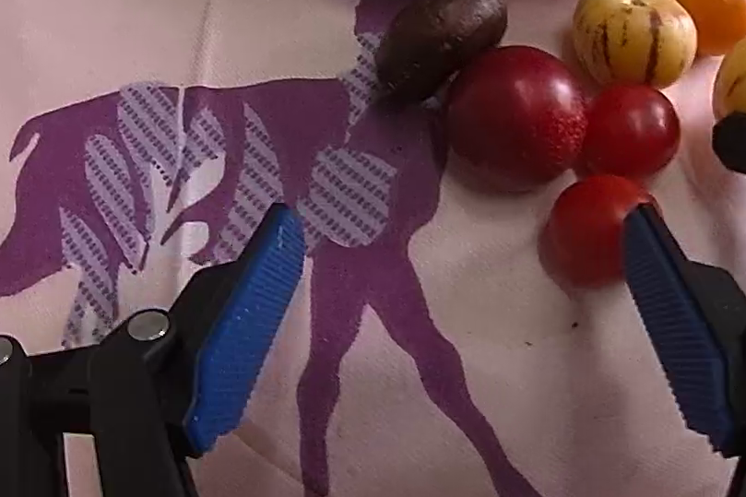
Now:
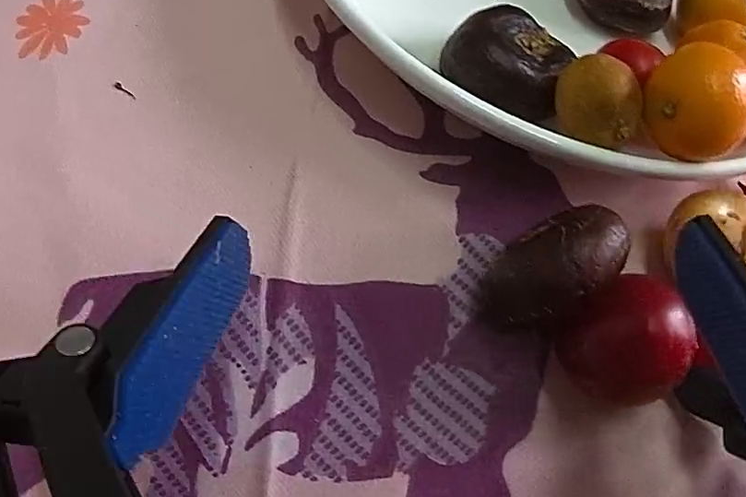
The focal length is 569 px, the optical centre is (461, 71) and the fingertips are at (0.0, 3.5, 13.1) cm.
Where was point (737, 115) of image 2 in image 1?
out of view
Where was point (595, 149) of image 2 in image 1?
out of view
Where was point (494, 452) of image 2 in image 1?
[398, 235]
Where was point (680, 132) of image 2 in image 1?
out of view
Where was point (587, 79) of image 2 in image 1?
out of view
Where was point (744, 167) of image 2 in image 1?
out of view
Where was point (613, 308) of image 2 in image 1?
[491, 75]
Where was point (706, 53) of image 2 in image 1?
out of view
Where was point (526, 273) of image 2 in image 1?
[397, 34]
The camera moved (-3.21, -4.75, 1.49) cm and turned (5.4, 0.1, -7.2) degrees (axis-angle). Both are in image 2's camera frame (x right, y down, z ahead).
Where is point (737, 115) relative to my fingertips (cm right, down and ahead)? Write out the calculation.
Match in image 1: out of view, so can't triangulate
Depth: about 15.2 cm
Right of the camera: about 8.1 cm
Down from the camera: about 1.3 cm
Offset = (right, down, depth) - fingertips = (8.1, 1.3, 15.2) - (0.0, 3.5, 13.1) = (8.1, -2.2, 2.1) cm
If I closed now, would that point be between the fingertips? no
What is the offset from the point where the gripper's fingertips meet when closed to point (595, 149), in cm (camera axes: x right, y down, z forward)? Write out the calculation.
Match in image 1: out of view, so can't triangulate
Depth: about 15.0 cm
Right of the camera = (x - centre x) * depth / focal length = (595 - 461) * 15.0 / 569 = 3.5 cm
Down from the camera = (y - centre y) * depth / focal length = (149 - 71) * 15.0 / 569 = 2.1 cm
Offset = (right, down, depth) - fingertips = (3.5, 2.1, 15.0) - (0.0, 3.5, 13.1) = (3.5, -1.4, 1.9) cm
If I closed now, would that point be between the fingertips? no
